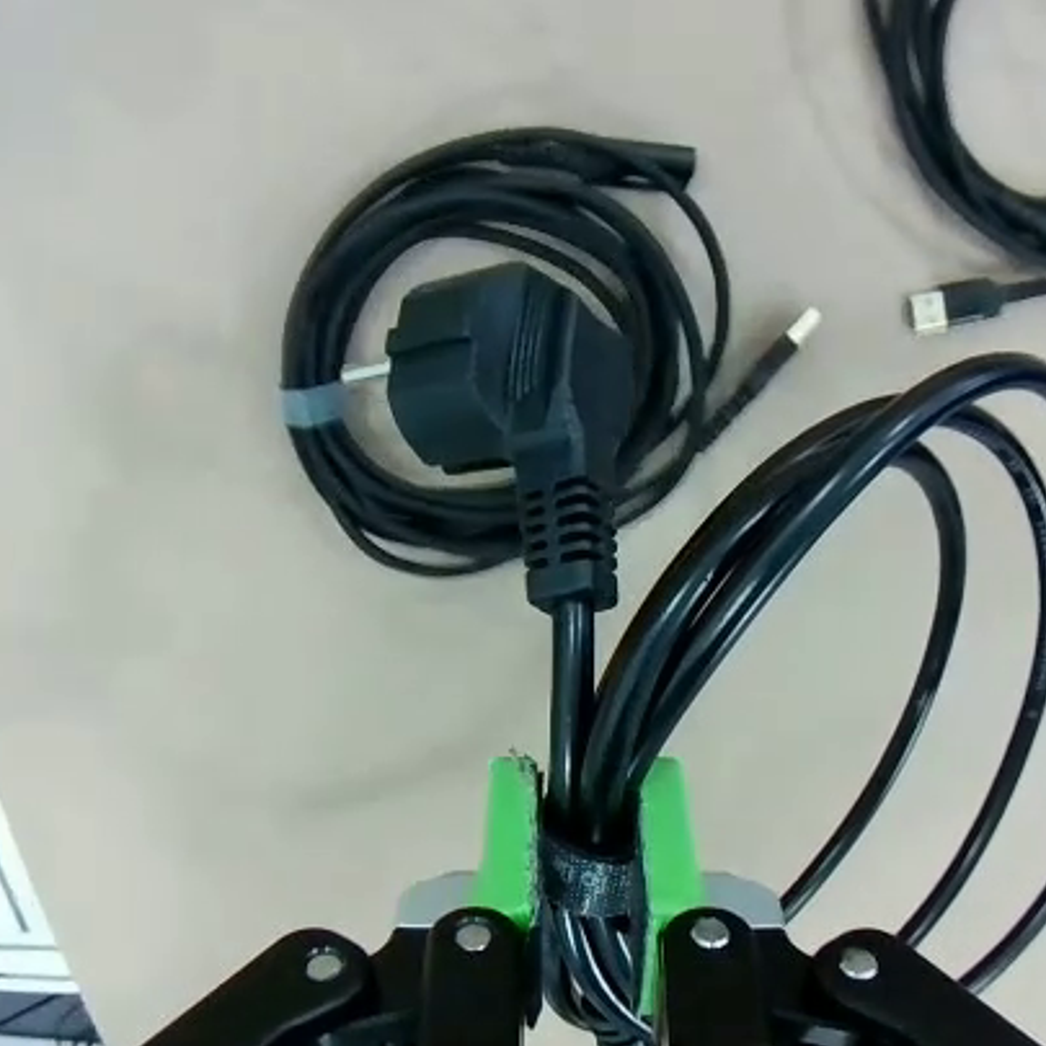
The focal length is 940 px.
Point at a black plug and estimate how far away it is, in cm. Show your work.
Location: (512, 378)
Opposite edges: (406, 437), (623, 437)
Span in pixels = 623 − 406 = 217 px
True span ≈ 3.7 cm
Depth = focal length × true span / span in pixels = 940 × 3.7 / 217 = 16.0 cm
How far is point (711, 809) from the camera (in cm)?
37.1
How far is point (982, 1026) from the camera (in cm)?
8.6
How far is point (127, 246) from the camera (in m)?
0.244
